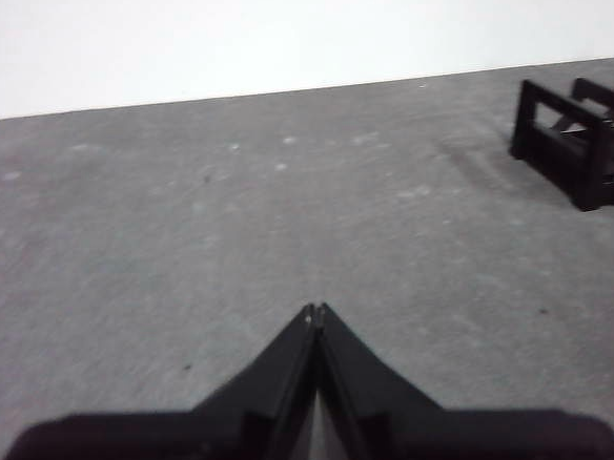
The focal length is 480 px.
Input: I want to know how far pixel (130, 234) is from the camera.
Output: Approx. 0.397 m
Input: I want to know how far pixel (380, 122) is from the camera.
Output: Approx. 0.575 m
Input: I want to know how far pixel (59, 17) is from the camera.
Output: Approx. 0.615 m
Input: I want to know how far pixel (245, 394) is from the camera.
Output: Approx. 0.085 m
